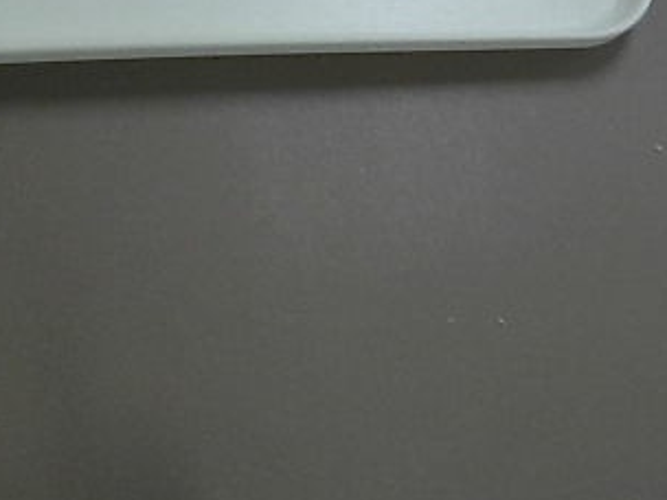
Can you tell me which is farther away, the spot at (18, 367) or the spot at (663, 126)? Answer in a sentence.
Given the spot at (18, 367) and the spot at (663, 126), the farther one from the lens is the spot at (663, 126).
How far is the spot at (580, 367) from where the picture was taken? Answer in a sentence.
The distance between the camera and the spot at (580, 367) comes out to 0.302 m.
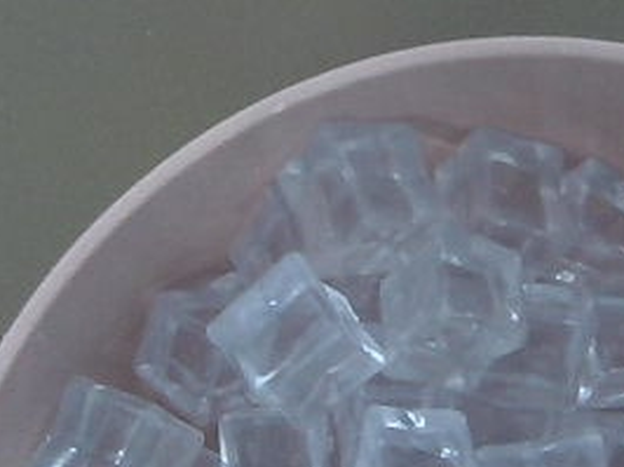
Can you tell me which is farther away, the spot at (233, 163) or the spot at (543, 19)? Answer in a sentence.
Given the spot at (233, 163) and the spot at (543, 19), the farther one from the lens is the spot at (543, 19).
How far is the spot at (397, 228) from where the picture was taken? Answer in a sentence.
The distance between the camera and the spot at (397, 228) comes out to 0.202 m.
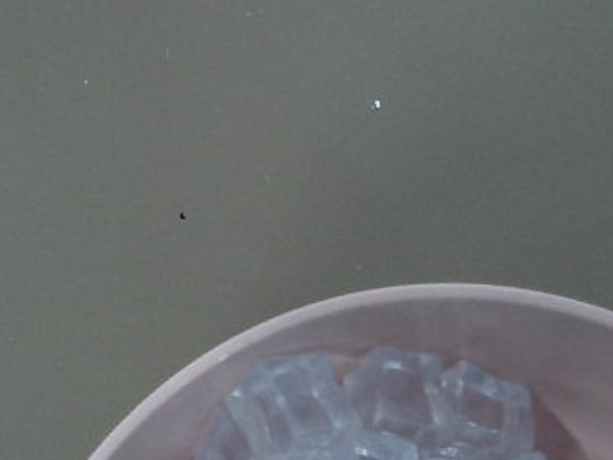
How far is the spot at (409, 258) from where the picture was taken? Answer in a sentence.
The distance between the camera and the spot at (409, 258) comes out to 0.279 m.
